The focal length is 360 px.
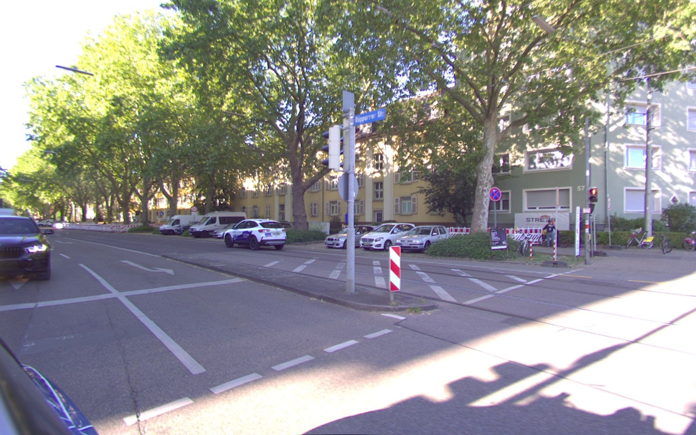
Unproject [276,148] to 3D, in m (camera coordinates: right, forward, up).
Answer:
(-6.38, 35.11, 6.36)

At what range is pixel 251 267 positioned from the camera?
12831 mm

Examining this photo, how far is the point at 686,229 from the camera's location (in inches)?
865

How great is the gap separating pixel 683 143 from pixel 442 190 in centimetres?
1696

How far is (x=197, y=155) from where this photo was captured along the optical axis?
111ft

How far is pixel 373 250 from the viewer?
2051cm

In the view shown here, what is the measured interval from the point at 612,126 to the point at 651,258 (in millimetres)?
12352

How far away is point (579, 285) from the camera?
9.07 m

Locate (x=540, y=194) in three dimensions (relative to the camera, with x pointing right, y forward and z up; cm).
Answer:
(1438, 2629, 157)

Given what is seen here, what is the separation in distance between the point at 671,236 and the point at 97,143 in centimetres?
5894

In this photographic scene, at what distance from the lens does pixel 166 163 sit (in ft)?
107

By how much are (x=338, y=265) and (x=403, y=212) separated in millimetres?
22756

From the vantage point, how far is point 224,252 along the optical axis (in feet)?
67.3

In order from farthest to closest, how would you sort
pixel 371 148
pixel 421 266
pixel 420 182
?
pixel 371 148 → pixel 420 182 → pixel 421 266

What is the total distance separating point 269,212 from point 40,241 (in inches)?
1640

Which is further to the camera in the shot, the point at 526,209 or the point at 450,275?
the point at 526,209

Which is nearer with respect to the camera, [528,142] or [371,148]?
[528,142]

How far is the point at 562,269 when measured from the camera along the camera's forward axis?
1297 centimetres

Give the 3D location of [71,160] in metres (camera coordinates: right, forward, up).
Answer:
(-36.72, 48.90, 7.37)

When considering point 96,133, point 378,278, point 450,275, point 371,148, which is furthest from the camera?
point 96,133

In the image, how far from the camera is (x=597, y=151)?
2390 centimetres

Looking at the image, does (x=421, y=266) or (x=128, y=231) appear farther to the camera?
(x=128, y=231)

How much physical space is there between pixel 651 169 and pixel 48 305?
1277 inches
